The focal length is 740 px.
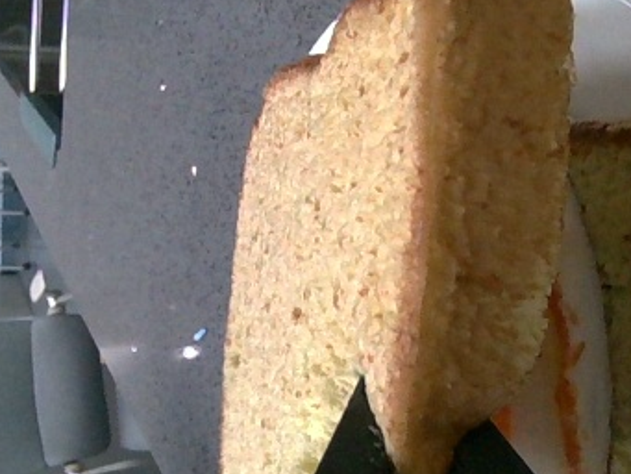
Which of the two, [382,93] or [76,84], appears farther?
[76,84]

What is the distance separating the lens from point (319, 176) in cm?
12.4

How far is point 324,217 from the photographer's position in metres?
0.12

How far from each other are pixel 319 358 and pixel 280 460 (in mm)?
28

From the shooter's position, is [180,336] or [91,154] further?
[91,154]

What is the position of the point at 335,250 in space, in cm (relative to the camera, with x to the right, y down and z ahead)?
(0.3, 0.2, 11.0)

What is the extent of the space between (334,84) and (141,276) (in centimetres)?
39.9

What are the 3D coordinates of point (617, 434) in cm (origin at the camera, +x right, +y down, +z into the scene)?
(5.0, 3.3, 12.2)

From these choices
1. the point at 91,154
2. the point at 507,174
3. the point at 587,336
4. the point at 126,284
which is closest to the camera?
the point at 507,174

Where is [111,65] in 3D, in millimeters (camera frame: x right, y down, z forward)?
(-149, -125, 538)

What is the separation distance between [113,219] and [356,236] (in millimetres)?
480

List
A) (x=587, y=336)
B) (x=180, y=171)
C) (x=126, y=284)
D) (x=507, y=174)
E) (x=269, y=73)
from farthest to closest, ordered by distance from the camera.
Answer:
(x=126, y=284)
(x=180, y=171)
(x=269, y=73)
(x=587, y=336)
(x=507, y=174)

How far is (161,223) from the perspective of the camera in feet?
1.50

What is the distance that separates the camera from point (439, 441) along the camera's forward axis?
7.9 cm

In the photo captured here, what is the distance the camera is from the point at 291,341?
5.25 inches

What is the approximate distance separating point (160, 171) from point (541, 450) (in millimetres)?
365

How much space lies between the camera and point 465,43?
76 mm

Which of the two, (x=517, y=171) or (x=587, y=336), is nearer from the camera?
(x=517, y=171)

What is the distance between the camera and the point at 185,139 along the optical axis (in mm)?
411

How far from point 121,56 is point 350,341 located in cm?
46.5

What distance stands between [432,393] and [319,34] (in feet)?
0.73

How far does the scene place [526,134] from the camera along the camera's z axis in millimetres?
77

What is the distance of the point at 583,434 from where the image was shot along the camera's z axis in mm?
121
